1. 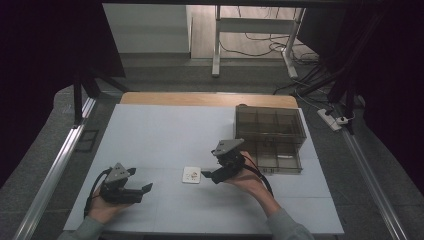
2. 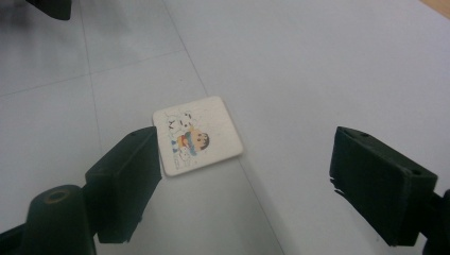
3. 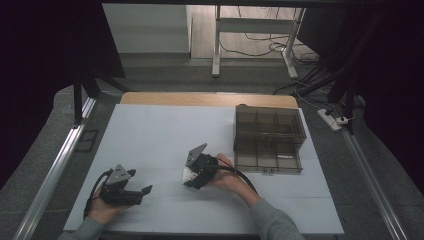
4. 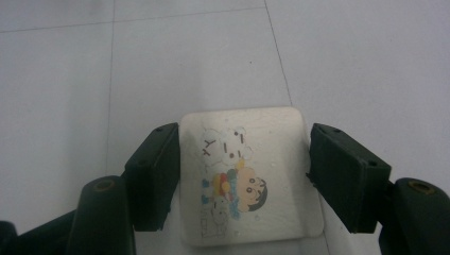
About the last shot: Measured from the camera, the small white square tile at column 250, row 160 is 9 cm away.
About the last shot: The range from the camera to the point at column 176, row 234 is 9 cm.
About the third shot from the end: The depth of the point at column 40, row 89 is 20 cm.
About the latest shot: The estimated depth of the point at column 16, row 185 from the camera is 10 cm.
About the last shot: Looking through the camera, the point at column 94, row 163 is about 11 cm away.
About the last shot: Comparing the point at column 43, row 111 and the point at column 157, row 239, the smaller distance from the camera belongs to the point at column 157, row 239.
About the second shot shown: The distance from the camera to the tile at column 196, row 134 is 17 cm.
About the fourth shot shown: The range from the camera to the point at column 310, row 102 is 12 cm.
